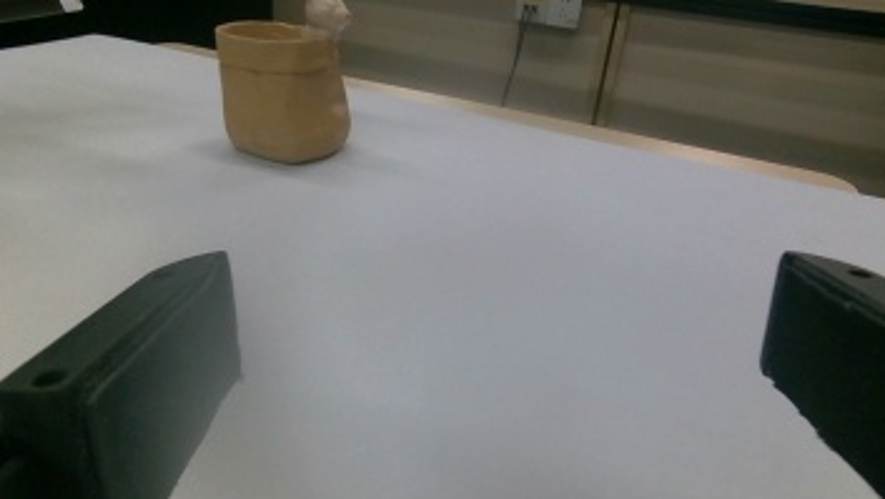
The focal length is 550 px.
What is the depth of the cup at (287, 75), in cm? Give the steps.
Physical size: about 7.4 cm
Endpoints: (221, 75), (339, 75)
Size in the image = 339 - 221 = 118 px
Distance from the camera = focal length * physical size / size in the image = 550 * 7.4 / 118 = 34.5 cm
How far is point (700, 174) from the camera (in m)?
0.394
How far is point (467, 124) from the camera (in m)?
0.454
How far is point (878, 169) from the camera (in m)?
1.316
